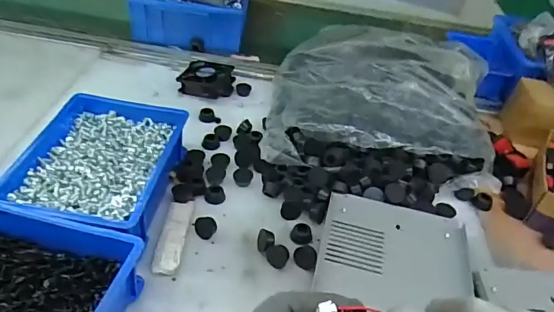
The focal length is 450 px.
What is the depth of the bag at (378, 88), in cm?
67.3
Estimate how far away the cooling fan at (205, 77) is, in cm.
70.9
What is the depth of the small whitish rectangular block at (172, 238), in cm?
48.7
